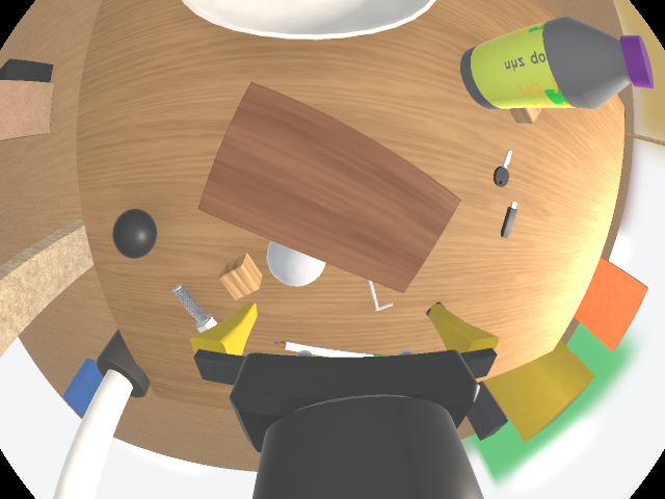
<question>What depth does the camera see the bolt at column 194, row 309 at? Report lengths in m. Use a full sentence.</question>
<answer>The bolt at column 194, row 309 has a depth from the camera of 0.187m.</answer>
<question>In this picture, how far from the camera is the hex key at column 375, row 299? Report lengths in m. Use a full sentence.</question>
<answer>The z-distance from the camera to the hex key at column 375, row 299 is 0.220m.</answer>
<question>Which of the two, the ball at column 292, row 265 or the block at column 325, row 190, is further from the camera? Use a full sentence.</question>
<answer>When the ball at column 292, row 265 and the block at column 325, row 190 are compared by camera distance, the farther is the ball.</answer>
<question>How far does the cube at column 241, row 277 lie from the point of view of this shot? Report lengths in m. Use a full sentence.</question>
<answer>The cube at column 241, row 277 has a depth from the camera of 0.170m.</answer>
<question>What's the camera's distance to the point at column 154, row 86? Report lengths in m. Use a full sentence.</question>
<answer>Relative to the camera, the point at column 154, row 86 sits at a depth of 0.121m.</answer>
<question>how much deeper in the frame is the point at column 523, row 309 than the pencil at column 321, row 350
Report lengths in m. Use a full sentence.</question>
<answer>The additional distance from the camera to the point at column 523, row 309, beyond the pencil at column 321, row 350, is 0.047m.</answer>
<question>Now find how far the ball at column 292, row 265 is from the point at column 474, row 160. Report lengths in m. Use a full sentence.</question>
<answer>The 3D distance between the point at column 474, row 160 and the ball at column 292, row 265 comes to 0.180m.</answer>
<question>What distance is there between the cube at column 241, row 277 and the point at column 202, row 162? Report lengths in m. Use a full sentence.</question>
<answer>The actual distance between the cube at column 241, row 277 and the point at column 202, row 162 is close to 0.092m.</answer>
